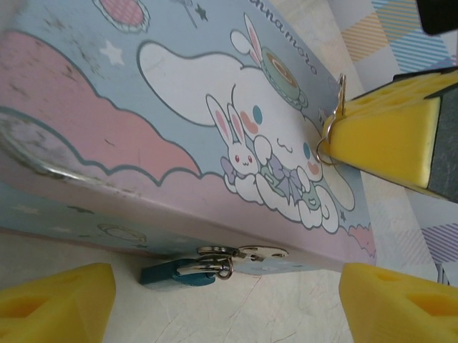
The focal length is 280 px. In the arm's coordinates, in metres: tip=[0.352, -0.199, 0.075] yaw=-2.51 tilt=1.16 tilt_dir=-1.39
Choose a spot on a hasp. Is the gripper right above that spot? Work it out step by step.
Hasp: pixel (250, 253)
Going straight down, the gripper lands at: (150, 291)
Error right in the image ≈ 0.010 m
Error up in the image ≈ 0.010 m
Image right, in the arm's axes = (cos(yaw), sin(yaw)) = (cos(-2.51), sin(-2.51)) = (-0.807, -0.590)
Image up, in the arm's axes = (-sin(yaw), cos(yaw)) = (0.590, -0.807)
Move = error right × image right + error up × image up = 0.010 × (-0.807, -0.590) + 0.010 × (0.590, -0.807) = (-0.002, -0.014) m
New position = tip + move = (0.352, -0.199) + (-0.002, -0.014) = (0.350, -0.213) m
Distance to move = √((-0.002)² + (-0.014)²) = 0.014 m
Lined up (within 0.02 m)? 0.014 < 0.02, so yes
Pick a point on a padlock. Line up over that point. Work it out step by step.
Padlock: pixel (172, 271)
Going straight down, the gripper lands at: (150, 291)
Error right in the image ≈ 0.001 m
Error up in the image ≈ 0.007 m
Image right, in the arm's axes = (cos(yaw), sin(yaw)) = (cos(-2.51), sin(-2.51)) = (-0.807, -0.590)
Image up, in the arm's axes = (-sin(yaw), cos(yaw)) = (0.590, -0.807)
Move = error right × image right + error up × image up = 0.001 × (-0.807, -0.590) + 0.007 × (0.590, -0.807) = (0.003, -0.006) m
New position = tip + move = (0.352, -0.199) + (0.003, -0.006) = (0.355, -0.205) m
Distance to move = √(0.003² + (-0.006)²) = 0.007 m
Lined up already (within 0.02 m)? 0.007 < 0.02, so yes
